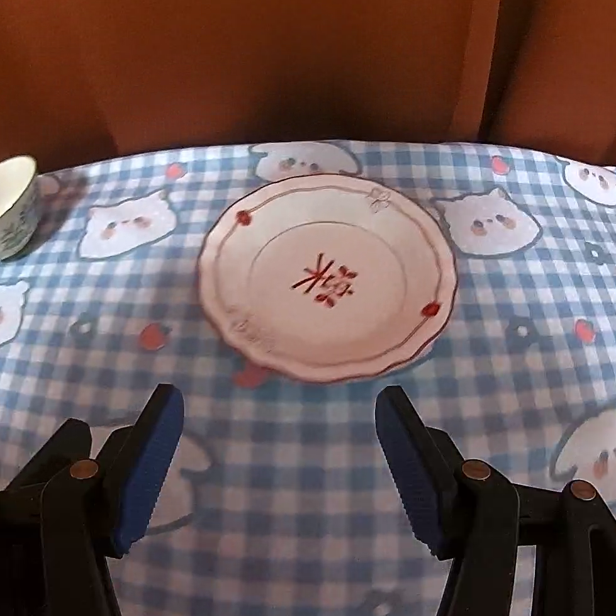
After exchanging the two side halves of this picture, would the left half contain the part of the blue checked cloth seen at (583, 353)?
yes
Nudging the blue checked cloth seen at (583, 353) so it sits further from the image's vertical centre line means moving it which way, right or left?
right
